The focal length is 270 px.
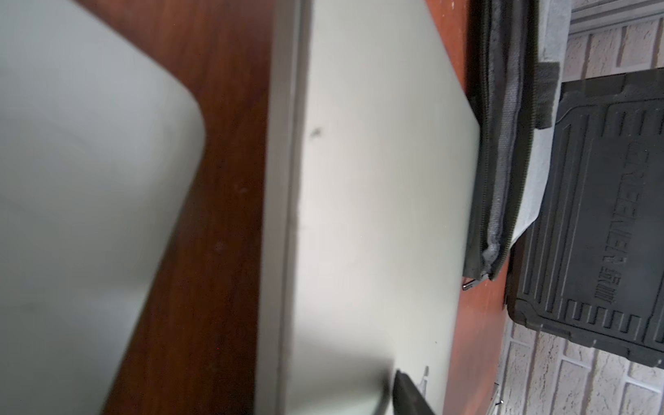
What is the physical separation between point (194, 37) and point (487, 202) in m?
0.22

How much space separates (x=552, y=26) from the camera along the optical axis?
204 mm

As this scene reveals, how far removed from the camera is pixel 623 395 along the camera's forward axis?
48.6 cm

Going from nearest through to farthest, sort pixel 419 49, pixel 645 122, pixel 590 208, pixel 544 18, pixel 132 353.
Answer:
pixel 132 353 → pixel 419 49 → pixel 544 18 → pixel 645 122 → pixel 590 208

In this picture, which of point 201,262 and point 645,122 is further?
point 645,122

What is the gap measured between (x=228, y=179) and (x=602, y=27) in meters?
0.79

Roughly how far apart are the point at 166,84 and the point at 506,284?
56.9cm

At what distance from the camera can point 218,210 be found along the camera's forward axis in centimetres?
7.2

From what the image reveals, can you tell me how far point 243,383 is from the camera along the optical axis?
3.26 inches

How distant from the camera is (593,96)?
37.6cm

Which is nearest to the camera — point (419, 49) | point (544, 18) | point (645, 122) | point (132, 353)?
point (132, 353)

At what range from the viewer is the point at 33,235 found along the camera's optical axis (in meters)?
0.05

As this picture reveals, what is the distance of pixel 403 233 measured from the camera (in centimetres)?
9.0

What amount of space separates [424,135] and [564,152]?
44.8cm

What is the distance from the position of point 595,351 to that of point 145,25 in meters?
0.80

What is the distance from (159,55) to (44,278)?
4.5 centimetres

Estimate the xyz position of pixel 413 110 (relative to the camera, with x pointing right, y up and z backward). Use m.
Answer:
(0.026, 0.028, -0.087)

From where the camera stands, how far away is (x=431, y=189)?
11.9cm

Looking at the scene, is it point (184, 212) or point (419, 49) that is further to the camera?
point (419, 49)

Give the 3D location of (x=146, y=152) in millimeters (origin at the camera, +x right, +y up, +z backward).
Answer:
(-37, 10, -57)

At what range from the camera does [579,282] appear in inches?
15.96

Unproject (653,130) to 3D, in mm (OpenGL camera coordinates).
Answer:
(408, 91, -339)

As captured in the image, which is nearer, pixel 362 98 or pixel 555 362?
pixel 362 98
